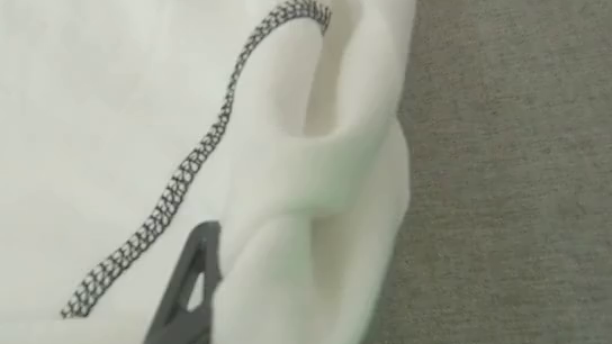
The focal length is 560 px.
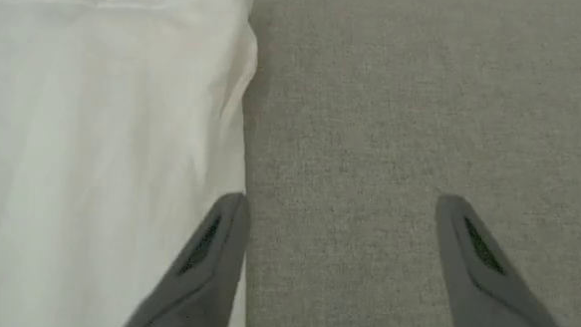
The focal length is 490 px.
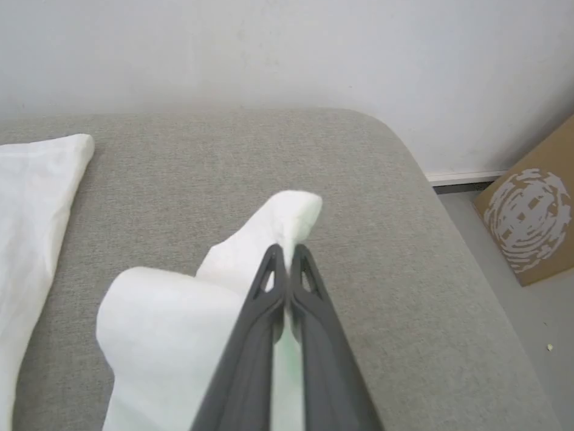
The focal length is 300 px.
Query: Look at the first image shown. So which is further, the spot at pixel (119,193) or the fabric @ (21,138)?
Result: the fabric @ (21,138)
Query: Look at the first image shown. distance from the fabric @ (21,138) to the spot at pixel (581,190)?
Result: 18.9 centimetres
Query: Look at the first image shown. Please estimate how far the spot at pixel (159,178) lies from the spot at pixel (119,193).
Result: 1.5 centimetres
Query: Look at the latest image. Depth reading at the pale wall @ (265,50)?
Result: 36.4 centimetres
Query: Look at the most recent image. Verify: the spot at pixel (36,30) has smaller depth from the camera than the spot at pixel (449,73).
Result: yes
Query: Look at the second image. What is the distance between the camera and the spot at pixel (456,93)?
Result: 23.4 centimetres
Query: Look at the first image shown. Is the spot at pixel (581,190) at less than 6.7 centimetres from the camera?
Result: no
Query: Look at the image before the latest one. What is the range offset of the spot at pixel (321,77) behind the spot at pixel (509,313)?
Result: 16.3 centimetres
